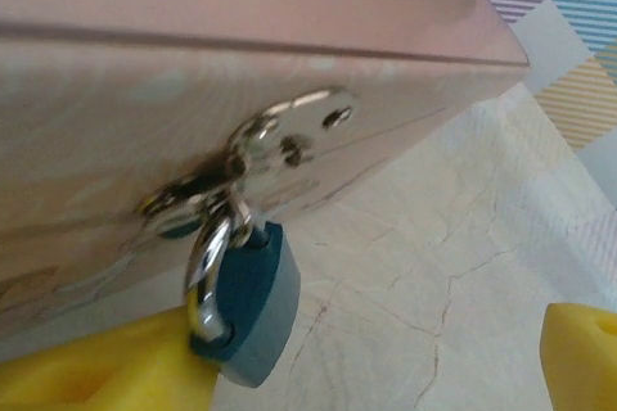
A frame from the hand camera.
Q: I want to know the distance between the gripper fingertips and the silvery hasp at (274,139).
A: Looks like 4.1 centimetres.
